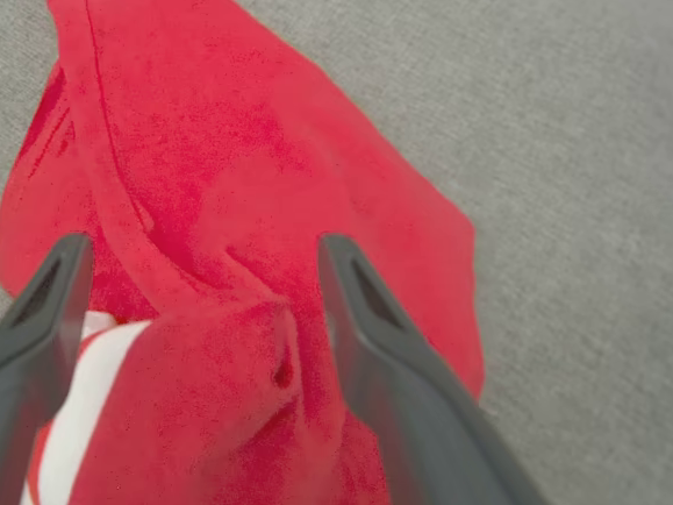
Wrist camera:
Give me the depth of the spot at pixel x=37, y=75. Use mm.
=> 222 millimetres
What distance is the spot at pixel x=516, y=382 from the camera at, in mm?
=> 211 millimetres
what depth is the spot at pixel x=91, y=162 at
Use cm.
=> 20.1 centimetres
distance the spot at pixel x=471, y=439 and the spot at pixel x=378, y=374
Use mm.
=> 14 millimetres
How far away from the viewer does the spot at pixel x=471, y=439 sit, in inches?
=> 2.9 inches
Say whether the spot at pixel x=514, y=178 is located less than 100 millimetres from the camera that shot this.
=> No
